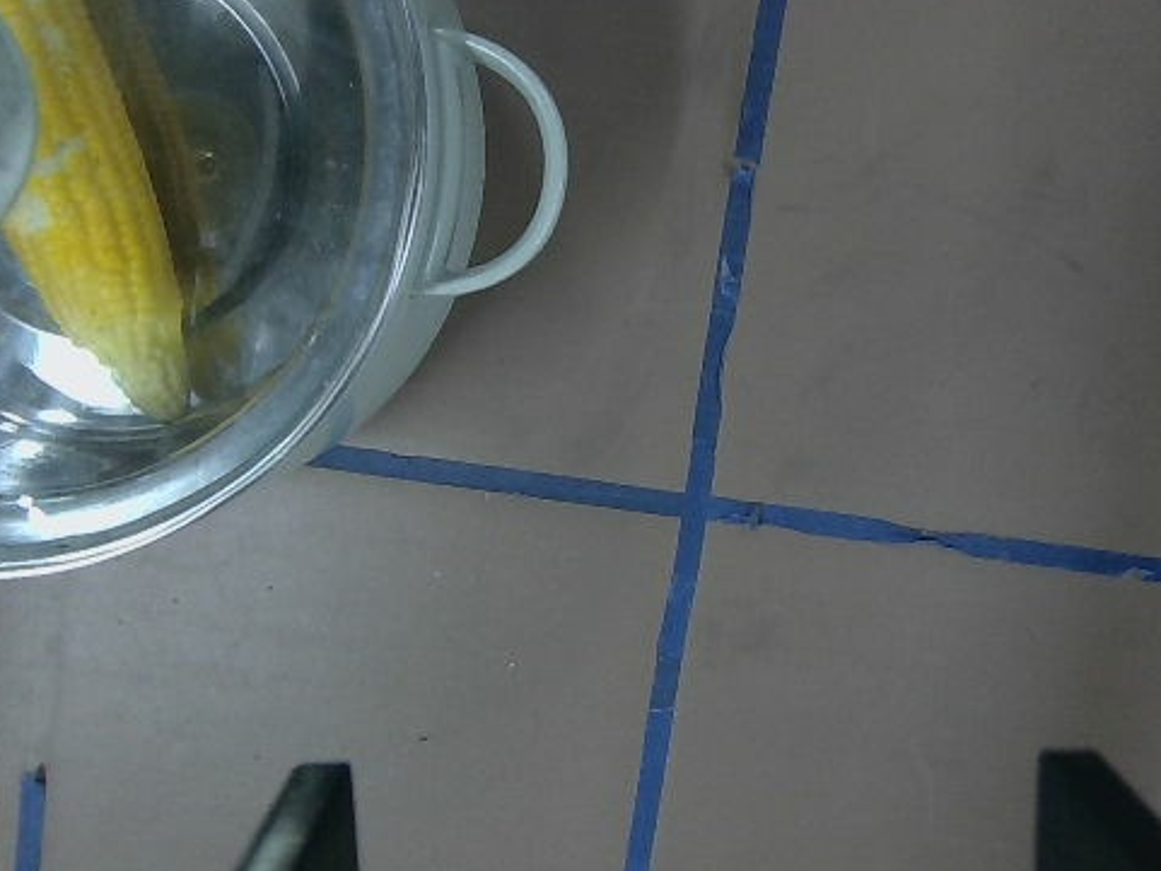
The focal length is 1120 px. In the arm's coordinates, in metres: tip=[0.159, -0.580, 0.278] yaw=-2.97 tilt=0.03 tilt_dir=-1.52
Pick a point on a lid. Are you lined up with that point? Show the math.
Lid: at (213, 449)
Where the gripper would land: (637, 483)
Error right in the picture ≈ -0.118 m
Error up in the picture ≈ 0.033 m
Picture right, in the arm's axes = (cos(yaw), sin(yaw)) = (cos(-2.97), sin(-2.97)) = (-0.985, -0.171)
Picture up, in the arm's axes = (-sin(yaw), cos(yaw)) = (0.171, -0.985)
Move = error right × picture right + error up × picture up = -0.118 × (-0.985, -0.171) + 0.033 × (0.171, -0.985) = (0.122, -0.012) m
New position = tip + move = (0.159, -0.580) + (0.122, -0.012) = (0.281, -0.592) m
Length of the move = √(0.122² + (-0.012)²) = 0.123 m
Lined up (within 0.02 m)? 0.123 ≥ 0.02, so no
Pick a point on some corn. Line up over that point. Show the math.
Corn: at (68, 247)
Where the gripper would land: (637, 483)
Error right in the picture ≈ -0.169 m
Error up in the picture ≈ 0.090 m
Picture right, in the arm's axes = (cos(yaw), sin(yaw)) = (cos(-2.97), sin(-2.97)) = (-0.985, -0.171)
Picture up, in the arm's axes = (-sin(yaw), cos(yaw)) = (0.171, -0.985)
Move = error right × picture right + error up × picture up = -0.169 × (-0.985, -0.171) + 0.090 × (0.171, -0.985) = (0.182, -0.060) m
New position = tip + move = (0.159, -0.580) + (0.182, -0.060) = (0.341, -0.640) m
Length of the move = √(0.182² + (-0.060)²) = 0.192 m
Lined up already (within 0.02 m)? 0.192 ≥ 0.02, so no
